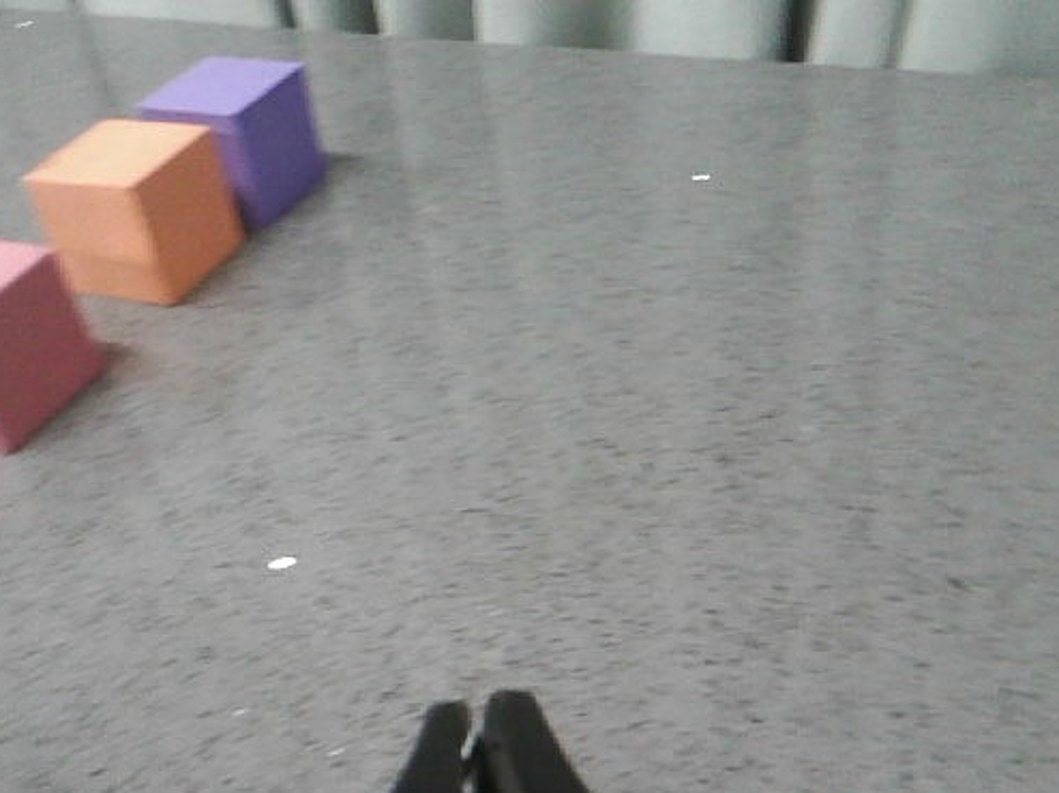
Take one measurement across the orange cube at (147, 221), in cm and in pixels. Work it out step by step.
Actual size ≈ 8.9 cm
Opposite edges: (99, 123), (184, 294)
Size in pixels = √((184 − 99)² + (294 − 123)²) = 191 px
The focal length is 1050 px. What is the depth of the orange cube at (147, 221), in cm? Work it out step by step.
Distance = focal length × actual size ÷ size in pixels = 1050 × 8.9 ÷ 191 = 48.9 cm
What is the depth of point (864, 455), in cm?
35.8
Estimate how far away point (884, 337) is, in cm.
40.4
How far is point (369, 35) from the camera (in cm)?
71.1
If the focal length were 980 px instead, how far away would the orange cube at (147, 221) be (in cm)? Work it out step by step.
Distance = focal length × actual size ÷ size in pixels = 980 × 8.9 ÷ 191 = 45.7 cm
